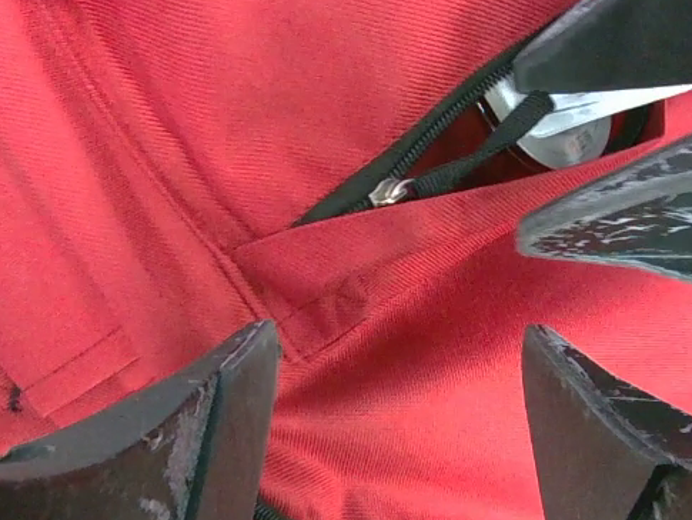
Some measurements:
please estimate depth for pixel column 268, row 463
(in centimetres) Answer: It's 19.5 cm away.
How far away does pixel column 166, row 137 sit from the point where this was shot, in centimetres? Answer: That's 18.8 cm.
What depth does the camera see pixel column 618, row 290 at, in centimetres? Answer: 21.9 cm.
